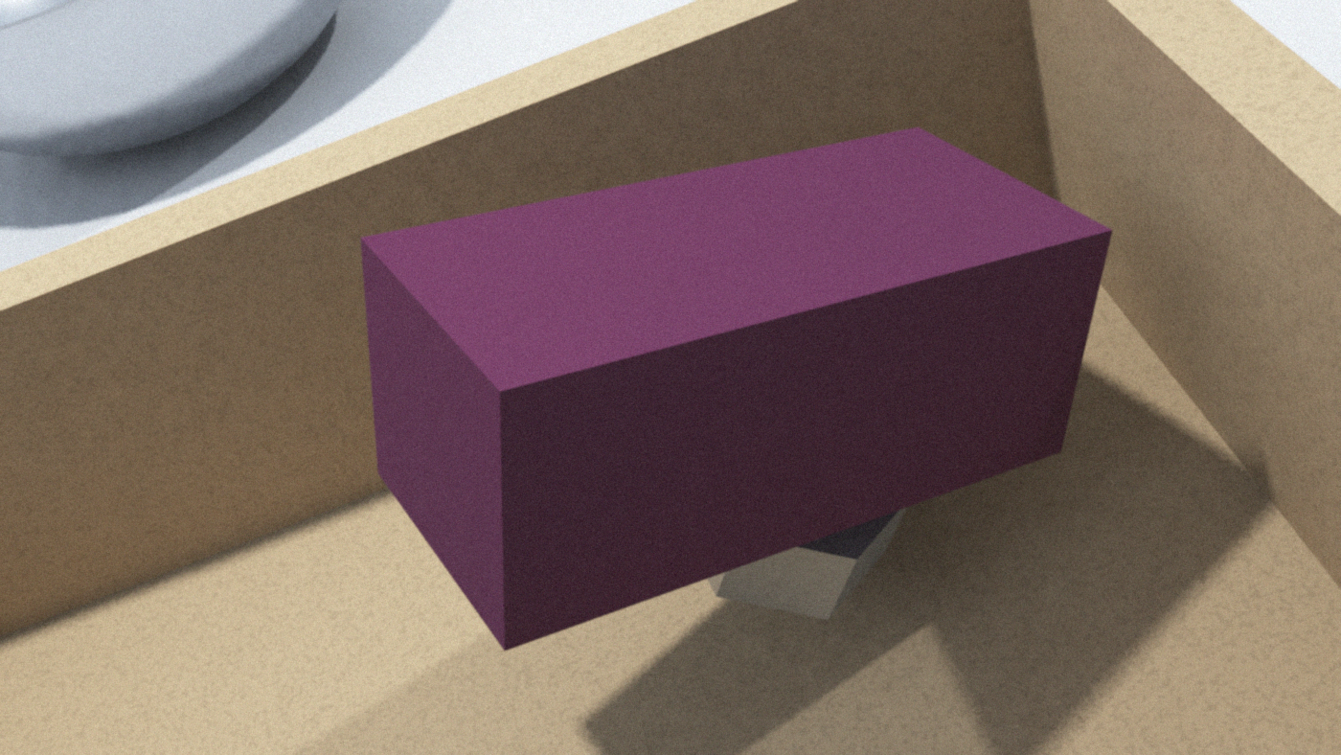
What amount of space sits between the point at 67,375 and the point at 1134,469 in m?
0.195

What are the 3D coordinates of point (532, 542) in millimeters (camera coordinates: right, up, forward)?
(-17, -20, 172)

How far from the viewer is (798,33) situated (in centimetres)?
25.2

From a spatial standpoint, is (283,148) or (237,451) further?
(283,148)

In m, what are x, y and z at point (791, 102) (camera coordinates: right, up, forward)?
(0.022, 0.051, 0.261)

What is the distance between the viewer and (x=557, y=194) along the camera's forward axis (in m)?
0.262

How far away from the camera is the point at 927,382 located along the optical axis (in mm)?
197

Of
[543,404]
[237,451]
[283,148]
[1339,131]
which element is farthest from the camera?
[283,148]

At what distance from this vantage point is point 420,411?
185mm

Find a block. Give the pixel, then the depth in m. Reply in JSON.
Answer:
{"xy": [716, 366], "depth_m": 0.174}

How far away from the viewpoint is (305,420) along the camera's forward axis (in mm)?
282

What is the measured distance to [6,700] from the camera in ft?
0.937

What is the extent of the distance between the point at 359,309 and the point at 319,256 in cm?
1.4

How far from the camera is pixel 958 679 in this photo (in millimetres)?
225

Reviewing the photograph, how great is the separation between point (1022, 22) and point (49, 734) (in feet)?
0.757

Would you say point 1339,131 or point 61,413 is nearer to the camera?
point 1339,131

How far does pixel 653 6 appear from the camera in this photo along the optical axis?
16.63 inches

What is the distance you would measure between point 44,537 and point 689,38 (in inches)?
6.45
